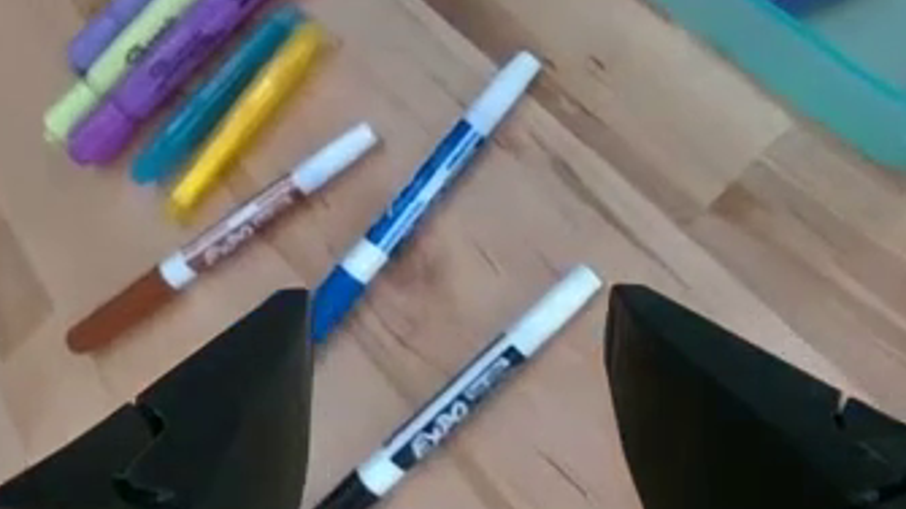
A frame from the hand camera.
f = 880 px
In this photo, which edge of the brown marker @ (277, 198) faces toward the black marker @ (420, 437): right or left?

Right

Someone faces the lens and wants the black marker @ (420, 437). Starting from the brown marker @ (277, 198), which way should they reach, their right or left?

Left

